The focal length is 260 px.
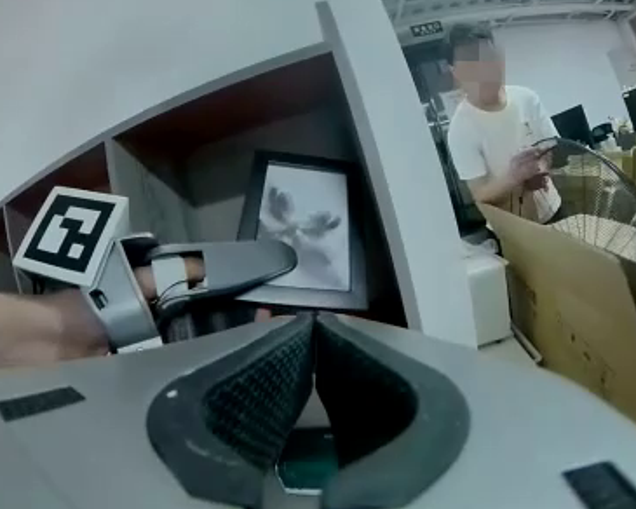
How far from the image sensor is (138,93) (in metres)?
0.329

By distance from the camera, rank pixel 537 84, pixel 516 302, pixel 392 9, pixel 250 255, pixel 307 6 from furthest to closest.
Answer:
pixel 537 84 → pixel 392 9 → pixel 516 302 → pixel 307 6 → pixel 250 255

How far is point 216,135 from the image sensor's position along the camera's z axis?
0.999 feet

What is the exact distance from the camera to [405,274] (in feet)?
0.678

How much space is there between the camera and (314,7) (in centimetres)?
26.9

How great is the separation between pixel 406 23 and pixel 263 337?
3.121 m

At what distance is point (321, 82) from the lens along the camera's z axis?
0.227 metres

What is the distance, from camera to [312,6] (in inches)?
10.58

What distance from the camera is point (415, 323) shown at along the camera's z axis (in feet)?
0.706

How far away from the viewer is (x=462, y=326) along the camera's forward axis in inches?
13.34

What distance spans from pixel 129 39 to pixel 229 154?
1.077ft

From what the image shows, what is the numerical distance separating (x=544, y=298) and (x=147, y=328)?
83.9 centimetres

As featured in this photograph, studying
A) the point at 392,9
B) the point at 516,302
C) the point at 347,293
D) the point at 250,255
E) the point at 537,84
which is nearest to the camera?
the point at 250,255

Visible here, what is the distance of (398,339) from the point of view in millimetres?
94

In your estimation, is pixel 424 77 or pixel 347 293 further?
pixel 424 77

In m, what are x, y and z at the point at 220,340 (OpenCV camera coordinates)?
(-0.034, 0.031, 0.091)

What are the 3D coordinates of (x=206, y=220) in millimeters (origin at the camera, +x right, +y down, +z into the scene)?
(-158, -43, 355)

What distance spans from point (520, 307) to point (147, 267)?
1005mm

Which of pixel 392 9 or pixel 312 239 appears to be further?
pixel 392 9

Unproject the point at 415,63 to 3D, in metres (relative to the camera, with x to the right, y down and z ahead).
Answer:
(1.176, -2.148, 2.413)

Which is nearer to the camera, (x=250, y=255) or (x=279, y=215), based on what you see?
(x=250, y=255)

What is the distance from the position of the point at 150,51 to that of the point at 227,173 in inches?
10.87

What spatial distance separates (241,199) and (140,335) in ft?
0.793
